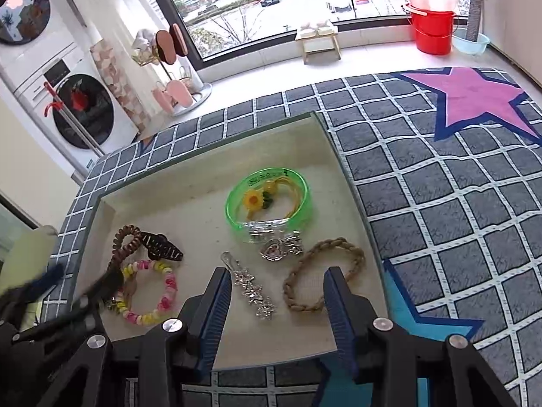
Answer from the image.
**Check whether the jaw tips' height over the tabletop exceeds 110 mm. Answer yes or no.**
no

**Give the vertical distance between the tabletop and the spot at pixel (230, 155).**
around 20 mm

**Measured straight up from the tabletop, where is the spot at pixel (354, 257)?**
around 0 mm

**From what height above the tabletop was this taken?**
around 181 mm

